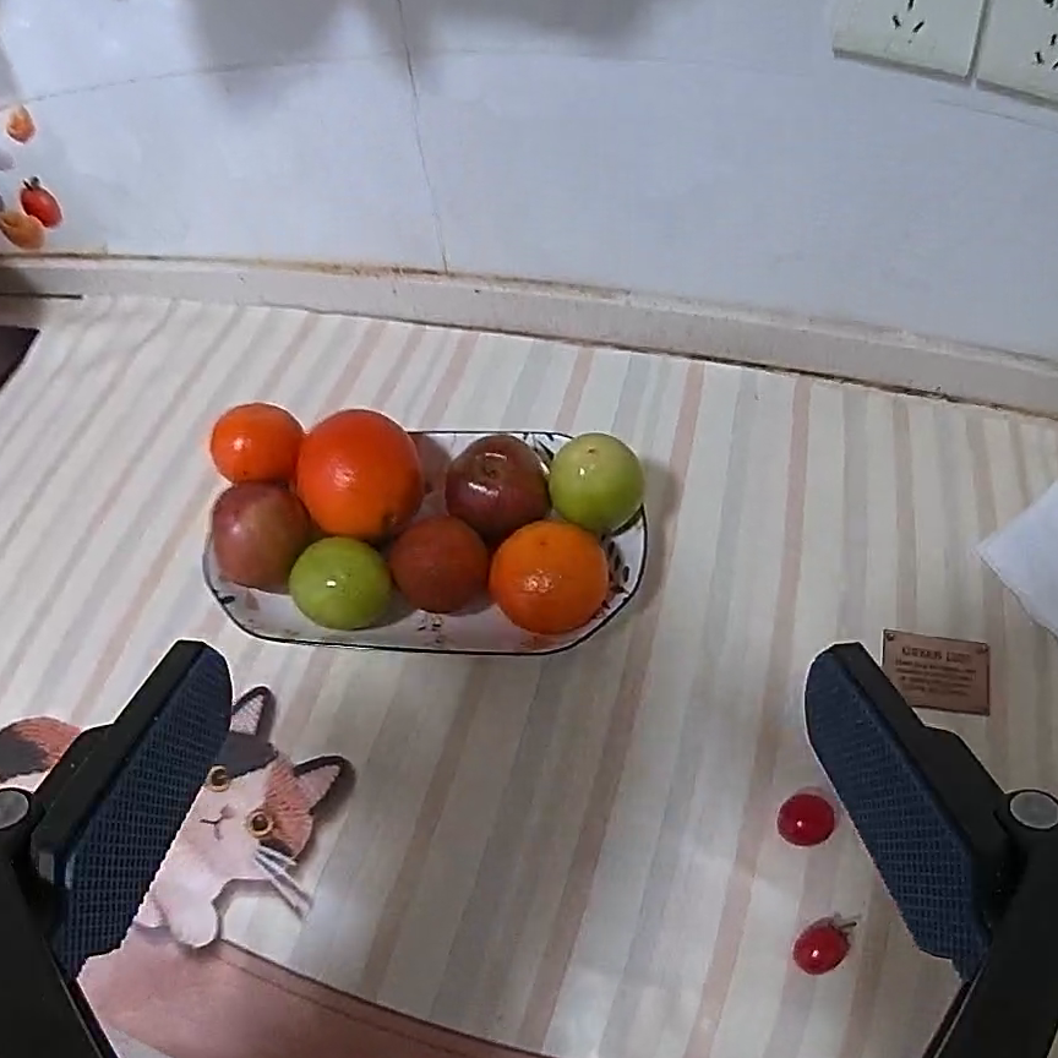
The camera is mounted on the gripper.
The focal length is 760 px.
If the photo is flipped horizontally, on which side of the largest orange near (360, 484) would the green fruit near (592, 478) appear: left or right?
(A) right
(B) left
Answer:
B
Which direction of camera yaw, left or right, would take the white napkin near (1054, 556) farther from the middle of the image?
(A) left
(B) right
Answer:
A
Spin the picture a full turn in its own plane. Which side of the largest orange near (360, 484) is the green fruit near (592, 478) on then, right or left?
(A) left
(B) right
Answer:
B
